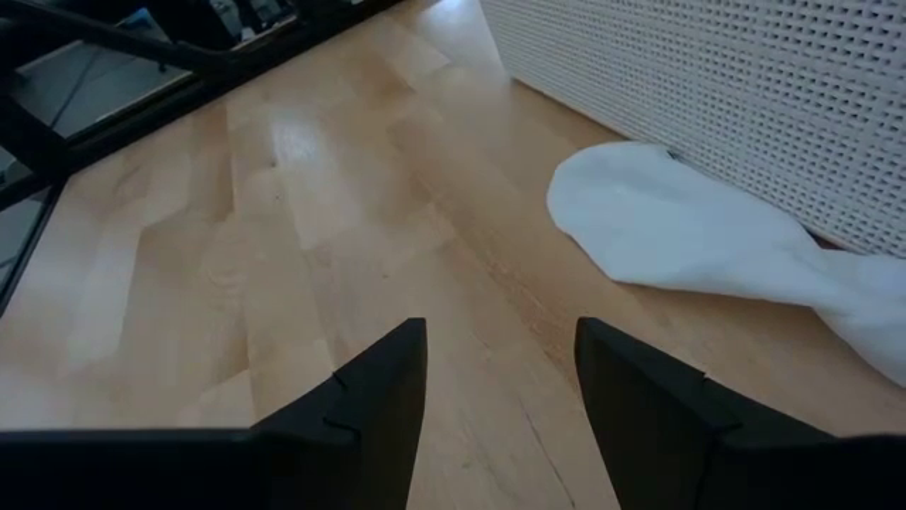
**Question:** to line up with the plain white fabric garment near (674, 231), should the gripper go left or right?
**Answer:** Right.

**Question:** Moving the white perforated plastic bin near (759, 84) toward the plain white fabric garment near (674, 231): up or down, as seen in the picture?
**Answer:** Down.

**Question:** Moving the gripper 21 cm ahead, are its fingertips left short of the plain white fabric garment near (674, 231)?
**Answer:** No.

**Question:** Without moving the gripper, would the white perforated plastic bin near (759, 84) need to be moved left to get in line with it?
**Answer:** Yes.

